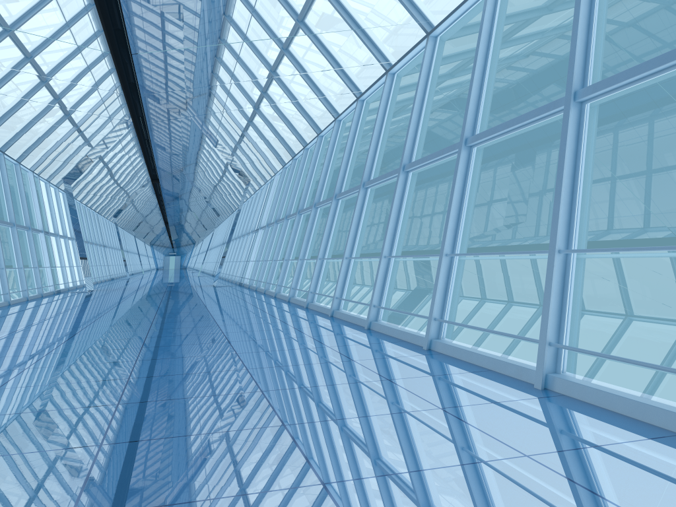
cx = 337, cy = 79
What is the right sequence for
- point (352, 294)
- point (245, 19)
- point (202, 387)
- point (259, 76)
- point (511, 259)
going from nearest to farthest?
point (202, 387) < point (245, 19) < point (259, 76) < point (352, 294) < point (511, 259)

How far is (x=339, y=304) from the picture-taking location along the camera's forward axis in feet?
31.5

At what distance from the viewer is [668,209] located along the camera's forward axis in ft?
152

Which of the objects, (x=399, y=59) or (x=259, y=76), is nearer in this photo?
(x=259, y=76)

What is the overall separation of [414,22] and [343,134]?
23150mm

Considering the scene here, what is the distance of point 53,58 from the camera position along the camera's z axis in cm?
786

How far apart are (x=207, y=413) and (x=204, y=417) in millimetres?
94

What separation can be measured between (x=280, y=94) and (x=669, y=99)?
4937 cm

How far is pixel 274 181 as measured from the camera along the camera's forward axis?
78.5 ft

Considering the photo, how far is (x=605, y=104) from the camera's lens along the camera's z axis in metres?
48.0

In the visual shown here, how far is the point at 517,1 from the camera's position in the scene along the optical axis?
48.8 meters

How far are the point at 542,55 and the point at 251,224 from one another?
32.9 meters

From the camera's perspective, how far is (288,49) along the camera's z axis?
8.54m

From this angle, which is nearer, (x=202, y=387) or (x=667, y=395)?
(x=202, y=387)

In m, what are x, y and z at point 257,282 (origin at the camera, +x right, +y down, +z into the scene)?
(-2.69, 6.83, 18.76)

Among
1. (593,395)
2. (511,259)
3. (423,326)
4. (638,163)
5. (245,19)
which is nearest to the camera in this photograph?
(593,395)

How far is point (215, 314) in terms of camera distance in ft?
34.4

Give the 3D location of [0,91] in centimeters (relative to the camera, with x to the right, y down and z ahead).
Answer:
(-616, 22, 1021)

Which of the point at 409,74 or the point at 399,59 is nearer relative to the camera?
the point at 399,59

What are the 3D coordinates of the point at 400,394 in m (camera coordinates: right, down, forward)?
(0.44, 2.24, 3.97)

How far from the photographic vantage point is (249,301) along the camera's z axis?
13.7 metres

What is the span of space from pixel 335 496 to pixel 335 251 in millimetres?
22699

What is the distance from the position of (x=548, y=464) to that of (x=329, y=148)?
12.1 meters
